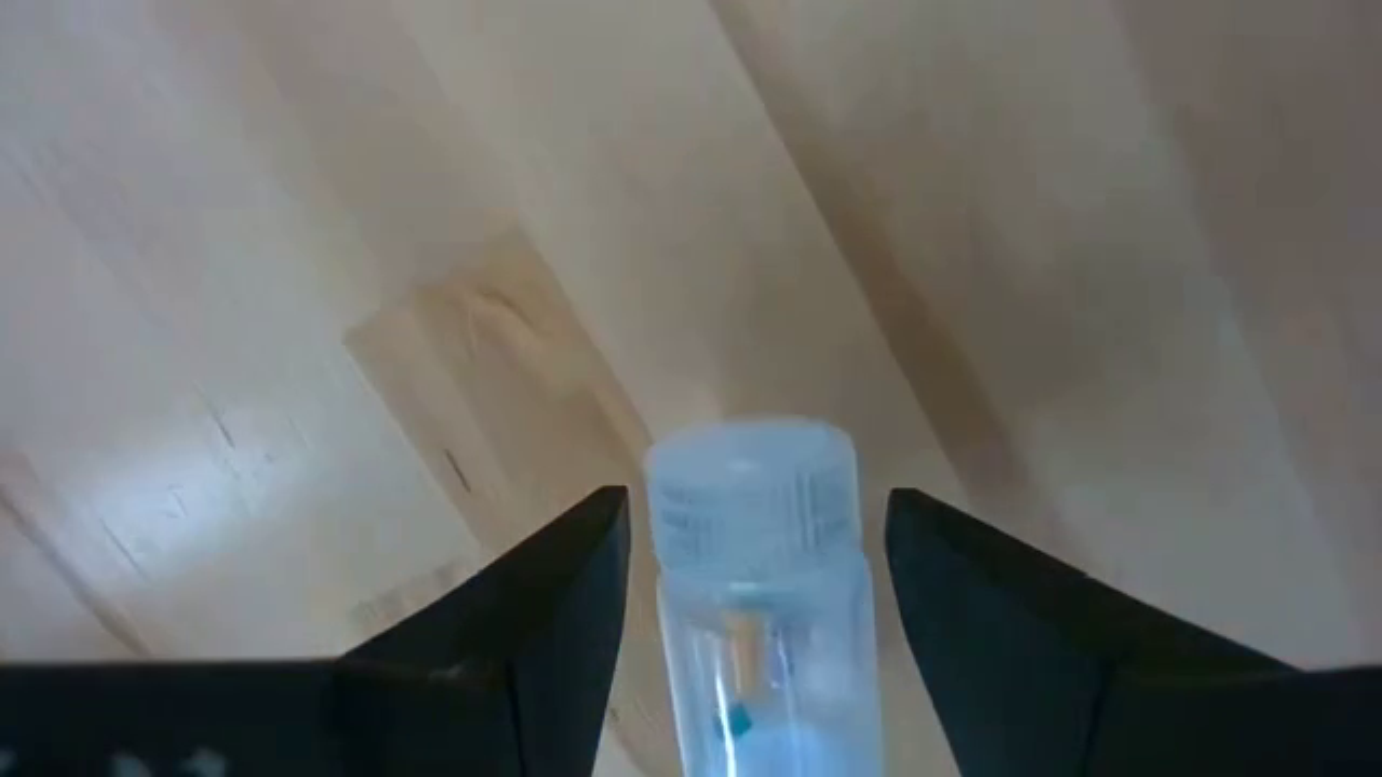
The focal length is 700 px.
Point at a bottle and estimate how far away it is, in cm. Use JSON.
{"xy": [765, 585], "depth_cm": 10.9}
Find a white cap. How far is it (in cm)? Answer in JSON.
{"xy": [750, 478], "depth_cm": 11.0}
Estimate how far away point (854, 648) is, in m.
0.115
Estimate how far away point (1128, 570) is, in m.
0.116
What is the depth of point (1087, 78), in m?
0.095
